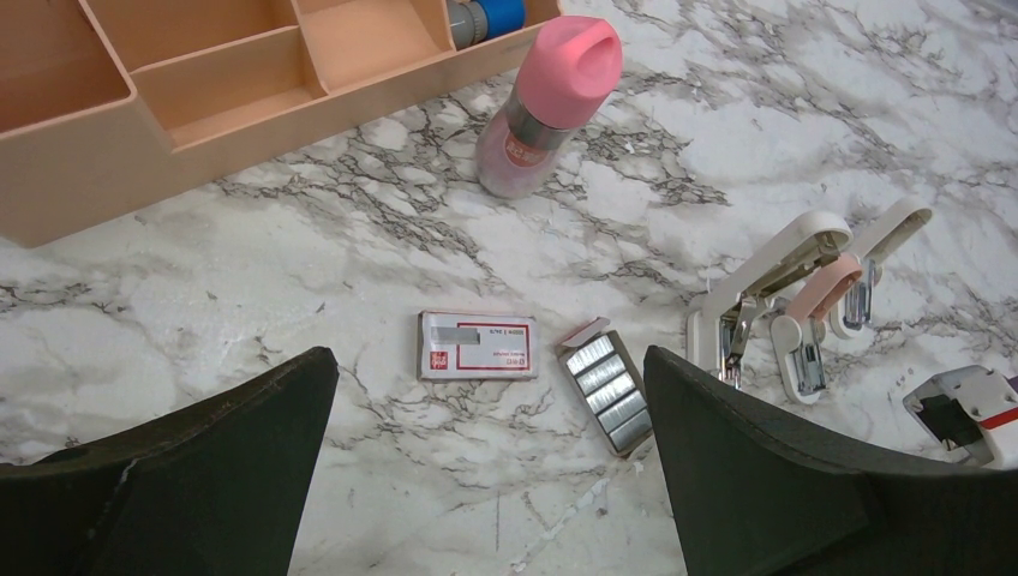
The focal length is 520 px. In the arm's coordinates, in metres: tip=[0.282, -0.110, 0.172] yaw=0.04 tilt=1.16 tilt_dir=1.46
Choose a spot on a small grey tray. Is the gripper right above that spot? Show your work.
Small grey tray: at (608, 389)
Spot straight below the gripper: (410, 396)
Error right in the picture ≈ 0.122 m
Error up in the picture ≈ 0.005 m
Picture right, in the arm's axes = (cos(yaw), sin(yaw)) = (cos(0.04), sin(0.04)) = (0.999, 0.040)
Picture up, in the arm's axes = (-sin(yaw), cos(yaw)) = (-0.040, 0.999)
Move = error right * picture right + error up * picture up = 0.122 * (0.999, 0.040) + 0.005 * (-0.040, 0.999) = (0.122, 0.010) m
New position = tip + move = (0.282, -0.110) + (0.122, 0.010) = (0.404, -0.100) m
Distance to move = sqrt(0.122^2 + 0.010^2) = 0.122 m
Lined up (within 0.02 m)? 0.122 >= 0.02, so no
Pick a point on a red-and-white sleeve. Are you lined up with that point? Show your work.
Red-and-white sleeve: at (478, 345)
Spot straight below the gripper: (410, 396)
Error right in the picture ≈ 0.035 m
Error up in the picture ≈ 0.029 m
Picture right, in the arm's axes = (cos(yaw), sin(yaw)) = (cos(0.04), sin(0.04)) = (0.999, 0.040)
Picture up, in the arm's axes = (-sin(yaw), cos(yaw)) = (-0.040, 0.999)
Move = error right * picture right + error up * picture up = 0.035 * (0.999, 0.040) + 0.029 * (-0.040, 0.999) = (0.034, 0.030) m
New position = tip + move = (0.282, -0.110) + (0.034, 0.030) = (0.316, -0.080) m
Distance to move = sqrt(0.034^2 + 0.030^2) = 0.045 m
Lined up (within 0.02 m)? 0.045 >= 0.02, so no
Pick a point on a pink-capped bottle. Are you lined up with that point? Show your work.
Pink-capped bottle: at (539, 109)
Spot straight below the gripper: (410, 396)
Error right in the picture ≈ 0.040 m
Error up in the picture ≈ 0.126 m
Picture right, in the arm's axes = (cos(yaw), sin(yaw)) = (cos(0.04), sin(0.04)) = (0.999, 0.040)
Picture up, in the arm's axes = (-sin(yaw), cos(yaw)) = (-0.040, 0.999)
Move = error right * picture right + error up * picture up = 0.040 * (0.999, 0.040) + 0.126 * (-0.040, 0.999) = (0.035, 0.127) m
New position = tip + move = (0.282, -0.110) + (0.035, 0.127) = (0.317, 0.017) m
Distance to move = sqrt(0.035^2 + 0.127^2) = 0.132 m
Lined up (within 0.02 m)? 0.132 >= 0.02, so no
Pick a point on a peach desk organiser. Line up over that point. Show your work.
Peach desk organiser: at (179, 109)
Spot straight below the gripper: (410, 396)
Error right in the picture ≈ -0.128 m
Error up in the picture ≈ 0.141 m
Picture right, in the arm's axes = (cos(yaw), sin(yaw)) = (cos(0.04), sin(0.04)) = (0.999, 0.040)
Picture up, in the arm's axes = (-sin(yaw), cos(yaw)) = (-0.040, 0.999)
Move = error right * picture right + error up * picture up = -0.128 * (0.999, 0.040) + 0.141 * (-0.040, 0.999) = (-0.134, 0.136) m
New position = tip + move = (0.282, -0.110) + (-0.134, 0.136) = (0.148, 0.026) m
Distance to move = sqrt((-0.134)^2 + 0.136^2) = 0.191 m
Lined up before moving (within 0.02 m)? 0.191 >= 0.02, so no
